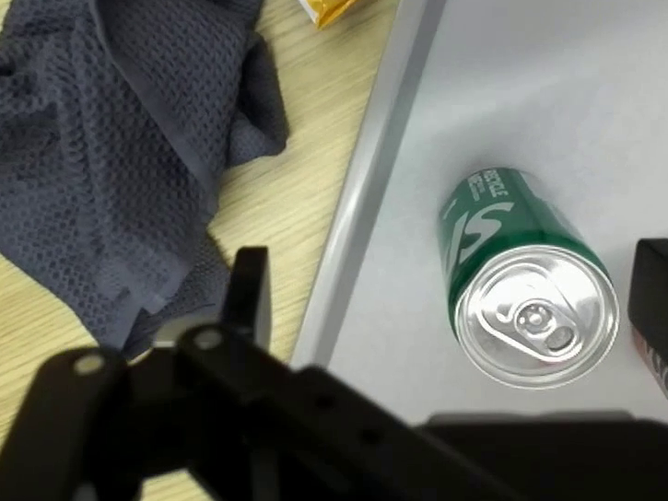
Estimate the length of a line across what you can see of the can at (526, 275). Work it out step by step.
Real span ≈ 5.0 cm
Endpoints: (453, 331), (579, 236)
Span in the image = sqrt((579 - 453)^2 + (331 - 236)^2) = 158 px
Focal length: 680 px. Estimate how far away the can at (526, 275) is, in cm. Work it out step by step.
Depth = focal length * real span / span in the image = 680 * 5.0 / 158 = 21.5 cm
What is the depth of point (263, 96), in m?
0.32
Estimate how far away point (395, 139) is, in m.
0.32
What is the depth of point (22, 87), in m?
0.30
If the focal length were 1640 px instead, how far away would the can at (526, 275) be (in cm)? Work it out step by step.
Depth = focal length * real span / span in the image = 1640 * 5.0 / 158 = 51.9 cm
